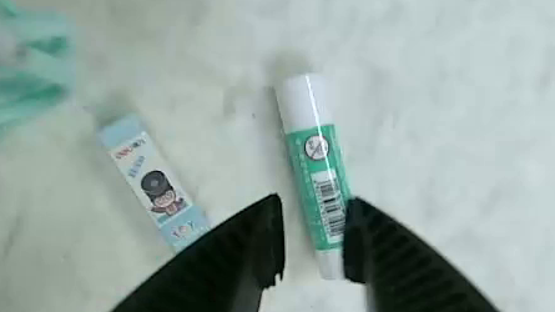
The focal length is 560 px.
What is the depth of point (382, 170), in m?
0.236
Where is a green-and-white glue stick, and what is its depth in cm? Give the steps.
Location: (316, 171)
Opposite edges: (296, 182), (345, 170)
Span in pixels = √((345 − 296)² + (182 − 170)²) = 50 px
Physical span ≈ 2.1 cm
Depth = focal length × physical span / span in pixels = 560 × 2.1 / 50 = 23.5 cm
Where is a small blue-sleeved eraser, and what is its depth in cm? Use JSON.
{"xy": [155, 185], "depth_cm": 22.7}
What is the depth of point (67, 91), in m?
0.228
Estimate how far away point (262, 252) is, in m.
0.124
